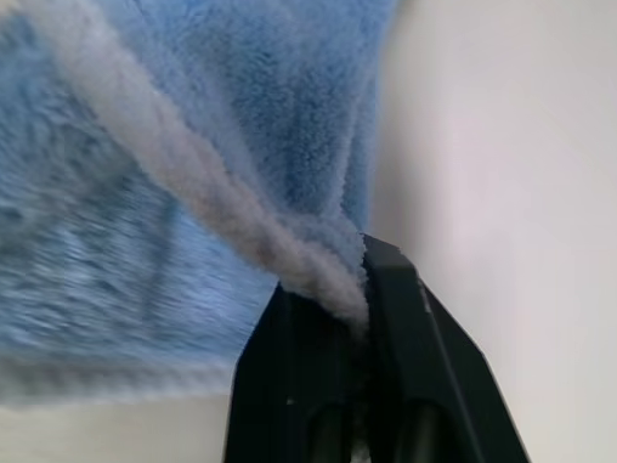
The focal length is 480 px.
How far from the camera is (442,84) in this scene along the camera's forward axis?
15.2 centimetres

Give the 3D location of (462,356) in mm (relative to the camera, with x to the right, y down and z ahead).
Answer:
(21, 17, 65)

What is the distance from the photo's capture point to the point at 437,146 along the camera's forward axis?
15.3 cm

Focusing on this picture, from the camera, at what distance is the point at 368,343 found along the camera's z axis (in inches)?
2.63

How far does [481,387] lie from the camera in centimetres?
6.3

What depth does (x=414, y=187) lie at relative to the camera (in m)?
0.146

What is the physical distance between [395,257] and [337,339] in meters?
0.018

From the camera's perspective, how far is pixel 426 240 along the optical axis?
0.153 metres

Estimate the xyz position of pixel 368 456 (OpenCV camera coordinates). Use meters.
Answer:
(0.008, 0.032, 0.068)

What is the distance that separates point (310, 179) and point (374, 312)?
3.7 cm

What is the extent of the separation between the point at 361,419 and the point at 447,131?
0.113 metres

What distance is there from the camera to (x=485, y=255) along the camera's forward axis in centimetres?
17.0

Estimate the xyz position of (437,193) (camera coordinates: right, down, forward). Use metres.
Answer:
(0.041, -0.012, 0.155)

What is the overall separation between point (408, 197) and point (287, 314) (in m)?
0.087

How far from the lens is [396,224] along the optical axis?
0.454ft

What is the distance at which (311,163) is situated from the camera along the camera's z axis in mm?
98
